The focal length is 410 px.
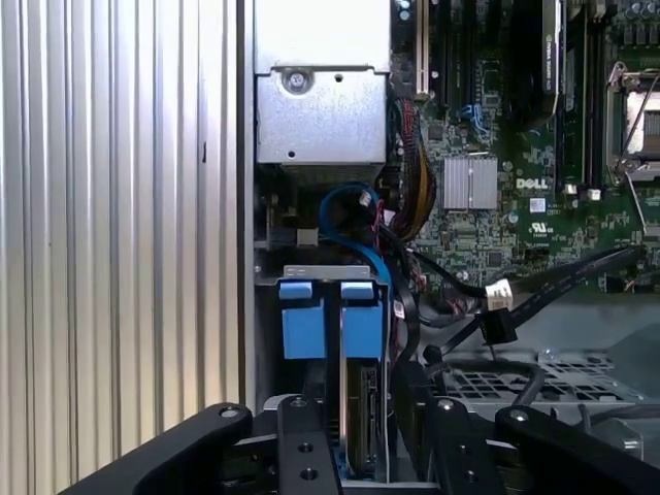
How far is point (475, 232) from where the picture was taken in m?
0.341

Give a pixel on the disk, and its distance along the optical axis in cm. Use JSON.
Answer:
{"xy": [363, 414], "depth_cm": 21.6}

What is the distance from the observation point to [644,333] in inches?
11.05

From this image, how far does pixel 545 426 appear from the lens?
0.333ft

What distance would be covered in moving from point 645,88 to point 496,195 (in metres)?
0.152

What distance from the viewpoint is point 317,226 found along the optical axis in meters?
0.269

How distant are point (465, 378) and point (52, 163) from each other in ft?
1.308

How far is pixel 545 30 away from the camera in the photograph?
0.265m

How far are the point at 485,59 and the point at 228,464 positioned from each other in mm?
351

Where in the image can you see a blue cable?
(325, 217)

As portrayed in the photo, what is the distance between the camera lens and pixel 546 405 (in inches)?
10.50

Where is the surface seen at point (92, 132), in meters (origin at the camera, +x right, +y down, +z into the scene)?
(-0.214, -0.107, 0.362)

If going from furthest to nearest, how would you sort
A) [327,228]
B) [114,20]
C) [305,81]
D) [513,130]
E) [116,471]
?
[114,20], [513,130], [327,228], [305,81], [116,471]

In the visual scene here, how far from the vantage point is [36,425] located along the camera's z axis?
369mm

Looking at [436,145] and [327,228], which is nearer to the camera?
[327,228]

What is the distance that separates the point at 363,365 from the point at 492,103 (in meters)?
0.248

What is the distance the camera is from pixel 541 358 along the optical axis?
356 mm

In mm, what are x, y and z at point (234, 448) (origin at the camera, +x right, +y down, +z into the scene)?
(-24, 48, 100)
